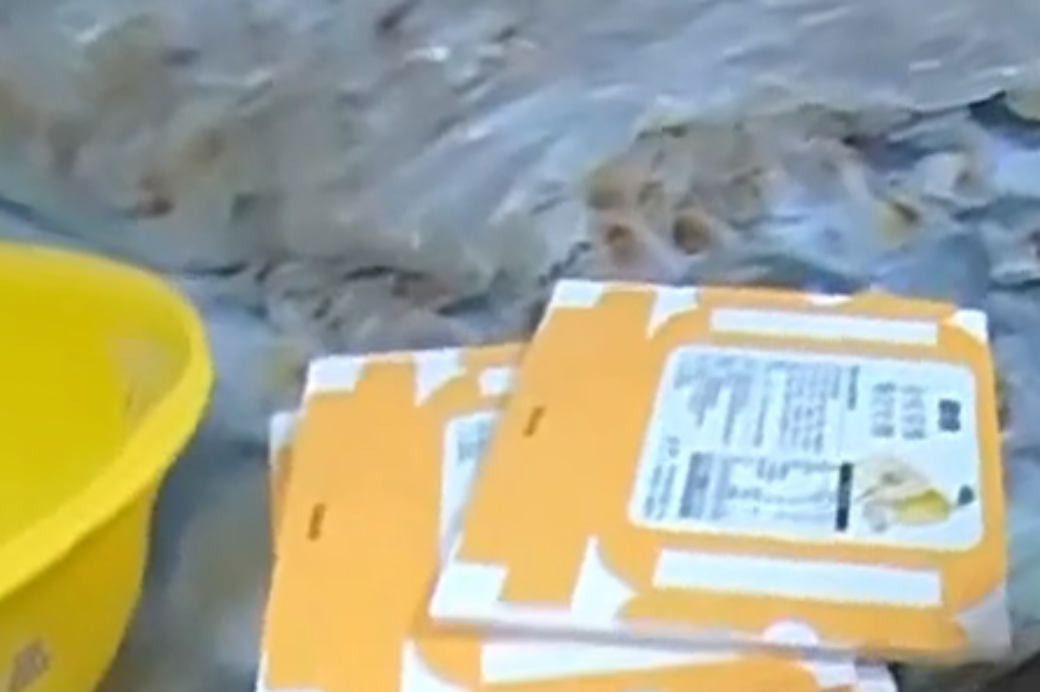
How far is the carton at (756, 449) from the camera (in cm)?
44.7
